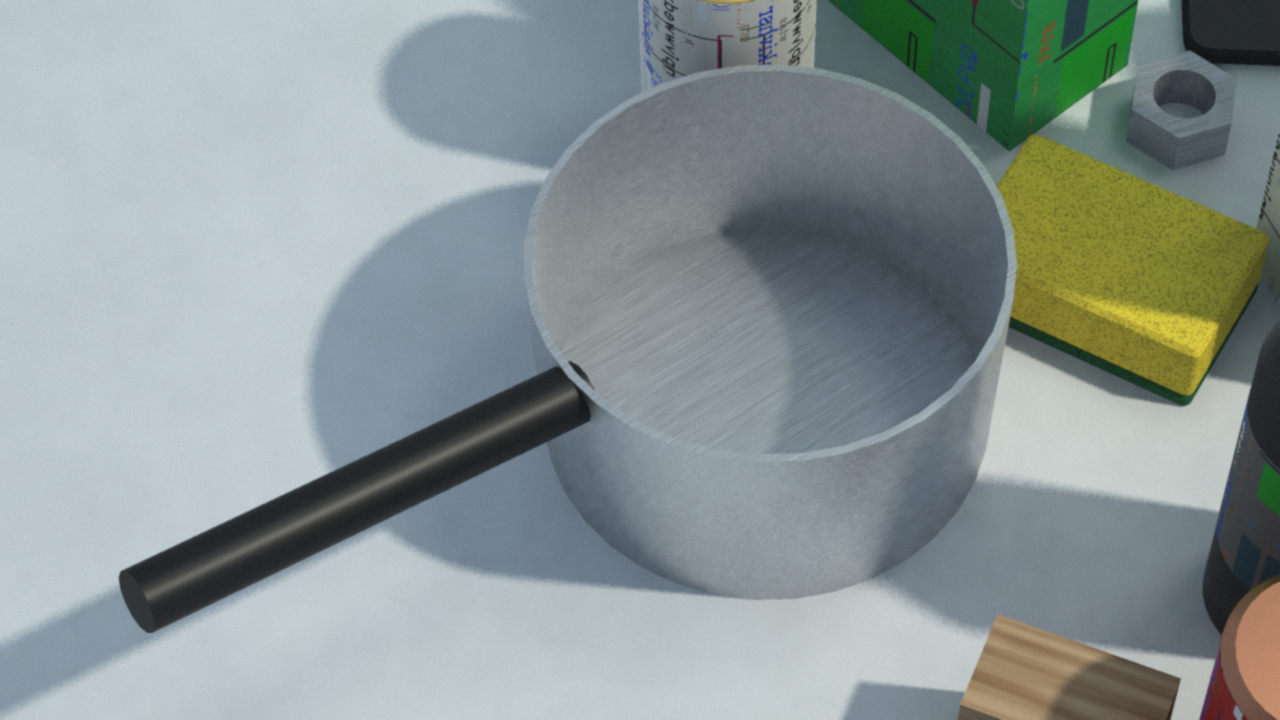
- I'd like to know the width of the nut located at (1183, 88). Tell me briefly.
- Edge to edge, the nut located at (1183, 88) spans 3.8 centimeters.
